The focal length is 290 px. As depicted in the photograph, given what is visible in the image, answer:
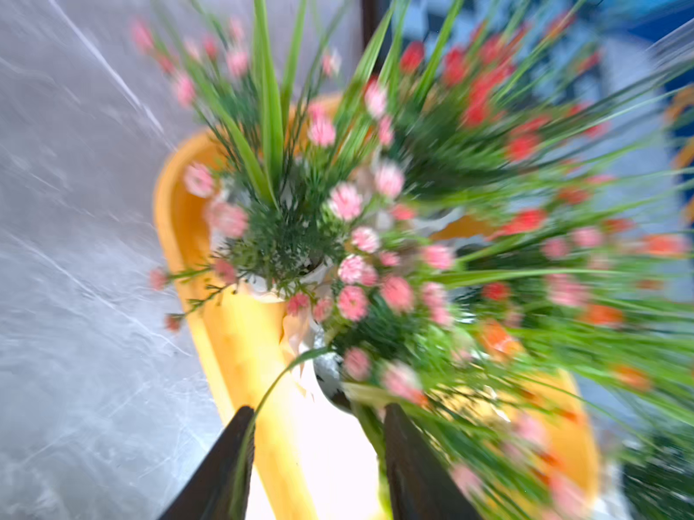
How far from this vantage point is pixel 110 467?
19.3 centimetres

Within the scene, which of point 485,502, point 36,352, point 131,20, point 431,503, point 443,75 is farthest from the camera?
point 131,20

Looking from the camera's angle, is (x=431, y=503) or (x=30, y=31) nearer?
(x=431, y=503)

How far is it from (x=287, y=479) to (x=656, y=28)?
824 mm

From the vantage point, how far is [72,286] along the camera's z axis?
19.6 cm

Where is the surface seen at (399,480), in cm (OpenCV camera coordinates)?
(1.4, 5.8, 8.4)

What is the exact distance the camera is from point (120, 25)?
0.23 meters

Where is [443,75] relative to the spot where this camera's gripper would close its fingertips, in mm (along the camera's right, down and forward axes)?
(54, -132, 48)

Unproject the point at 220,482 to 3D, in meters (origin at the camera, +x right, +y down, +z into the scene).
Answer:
(-0.028, 0.046, 0.062)

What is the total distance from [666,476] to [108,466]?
398 mm

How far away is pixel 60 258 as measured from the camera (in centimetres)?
19.5

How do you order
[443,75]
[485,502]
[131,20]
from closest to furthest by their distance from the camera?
[485,502], [443,75], [131,20]

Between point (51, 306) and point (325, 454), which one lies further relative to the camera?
point (325, 454)

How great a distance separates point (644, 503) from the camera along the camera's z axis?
0.779 ft

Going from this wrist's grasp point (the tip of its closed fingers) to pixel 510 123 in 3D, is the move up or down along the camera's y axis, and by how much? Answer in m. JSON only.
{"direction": "up", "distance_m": 0.108}

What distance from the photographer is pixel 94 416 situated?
0.19m

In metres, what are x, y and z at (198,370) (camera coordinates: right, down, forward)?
(-0.118, 0.081, 0.220)

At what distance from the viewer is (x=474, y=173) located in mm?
147

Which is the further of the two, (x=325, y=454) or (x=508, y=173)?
(x=325, y=454)

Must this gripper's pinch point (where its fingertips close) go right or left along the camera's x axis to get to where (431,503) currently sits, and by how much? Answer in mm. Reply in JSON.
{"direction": "right", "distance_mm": 26}

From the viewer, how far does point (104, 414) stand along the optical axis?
19.5cm

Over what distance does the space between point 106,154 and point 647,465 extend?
1.542 feet

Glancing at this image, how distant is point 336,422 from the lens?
0.25 meters

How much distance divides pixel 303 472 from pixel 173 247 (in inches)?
7.79

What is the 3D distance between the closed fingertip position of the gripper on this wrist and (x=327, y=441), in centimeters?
18.0

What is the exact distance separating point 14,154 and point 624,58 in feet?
2.58

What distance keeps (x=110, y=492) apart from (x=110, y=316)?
0.11m
